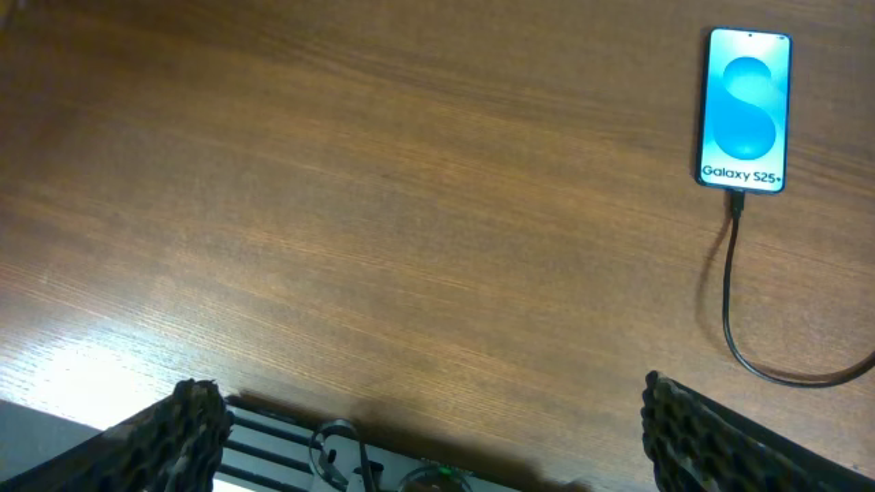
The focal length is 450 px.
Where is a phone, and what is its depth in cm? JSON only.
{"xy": [745, 93], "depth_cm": 41.0}
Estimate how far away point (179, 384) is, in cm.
39.7
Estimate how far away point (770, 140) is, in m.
0.403
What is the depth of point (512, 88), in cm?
42.8
